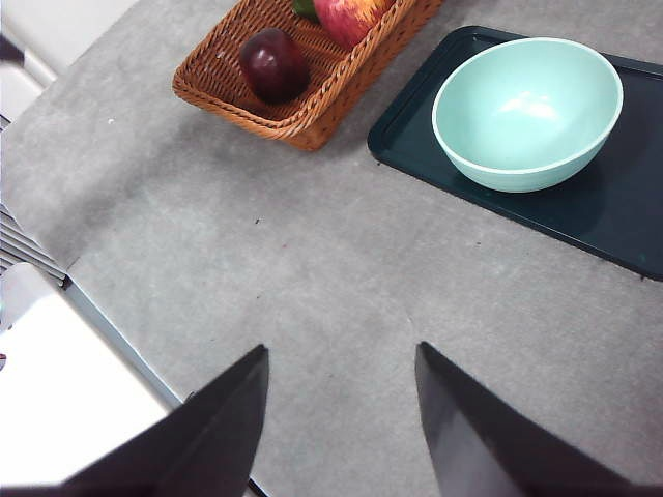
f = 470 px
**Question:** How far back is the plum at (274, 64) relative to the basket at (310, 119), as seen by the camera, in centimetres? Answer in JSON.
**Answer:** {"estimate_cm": 6.2}

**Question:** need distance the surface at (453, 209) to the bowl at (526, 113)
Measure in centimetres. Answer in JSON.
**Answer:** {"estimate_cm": 9.7}

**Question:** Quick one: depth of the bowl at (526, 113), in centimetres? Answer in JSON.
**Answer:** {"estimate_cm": 37.1}

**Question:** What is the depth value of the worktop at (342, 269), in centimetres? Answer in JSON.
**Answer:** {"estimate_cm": 37.2}

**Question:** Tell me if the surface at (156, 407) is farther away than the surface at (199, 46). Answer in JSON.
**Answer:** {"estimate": false}

